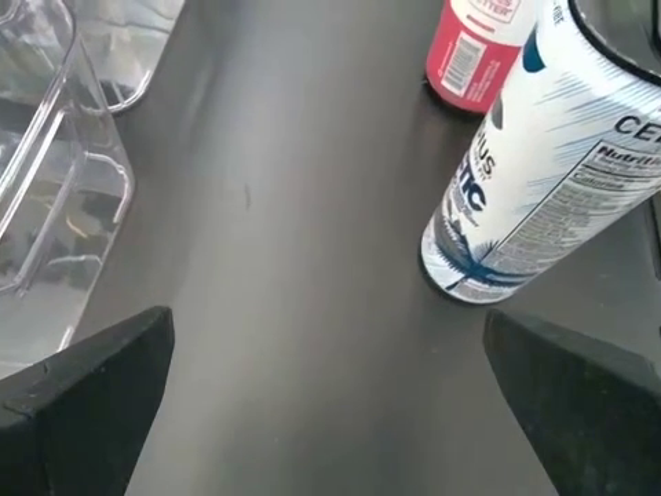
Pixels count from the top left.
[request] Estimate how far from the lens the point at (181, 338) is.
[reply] Around 21.9 cm.
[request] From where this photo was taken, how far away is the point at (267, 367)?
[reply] Around 21.7 cm.
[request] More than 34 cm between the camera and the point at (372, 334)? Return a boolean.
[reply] False
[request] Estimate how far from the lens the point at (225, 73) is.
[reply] Around 28.2 cm.
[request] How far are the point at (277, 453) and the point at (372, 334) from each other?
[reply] Around 7.3 cm.
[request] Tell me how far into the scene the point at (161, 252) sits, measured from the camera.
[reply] Around 23.4 cm.
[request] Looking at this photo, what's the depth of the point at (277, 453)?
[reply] Around 20.3 cm.
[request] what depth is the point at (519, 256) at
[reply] Around 17.9 cm.
